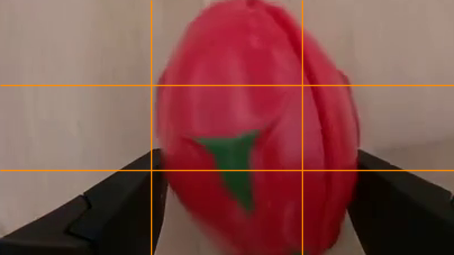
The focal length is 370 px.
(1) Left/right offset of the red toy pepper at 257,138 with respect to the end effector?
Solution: Left by 0.4 cm
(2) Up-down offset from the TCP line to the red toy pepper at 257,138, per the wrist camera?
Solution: Up by 2.2 cm
